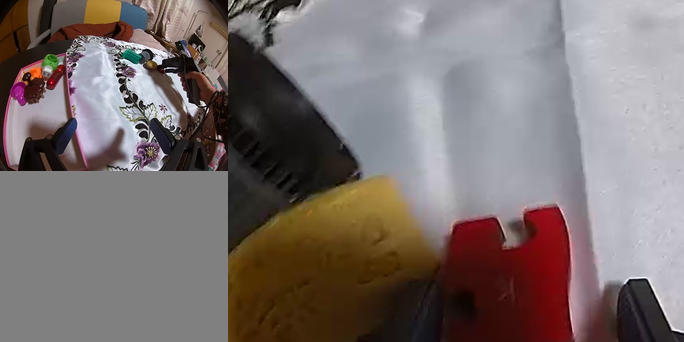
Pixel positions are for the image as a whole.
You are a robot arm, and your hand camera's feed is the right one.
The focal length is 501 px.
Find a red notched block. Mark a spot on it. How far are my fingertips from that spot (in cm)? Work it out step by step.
Where the fingertips would meet: pixel (532, 296), depth ~ 12.9 cm
Red notched block: pixel (512, 295), depth ~ 12.1 cm
Ahead = object depth - fingertip depth = 12.1 - 12.9 = -0.8 cm
Right of the fingertips ~ -0.5 cm
Down from the fingertips ~ -0.3 cm
Distance = sqrt(ahead**2 + right**2 + down**2) = sqrt((-0.8)**2 + (-0.5)**2 + (-0.3)**2) = 1.0 cm
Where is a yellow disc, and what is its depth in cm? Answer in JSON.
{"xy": [312, 283], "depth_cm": 11.6}
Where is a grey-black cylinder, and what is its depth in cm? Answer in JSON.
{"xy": [247, 153], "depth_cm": 11.8}
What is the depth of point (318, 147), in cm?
12.3
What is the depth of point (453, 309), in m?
0.122
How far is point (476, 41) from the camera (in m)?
0.177
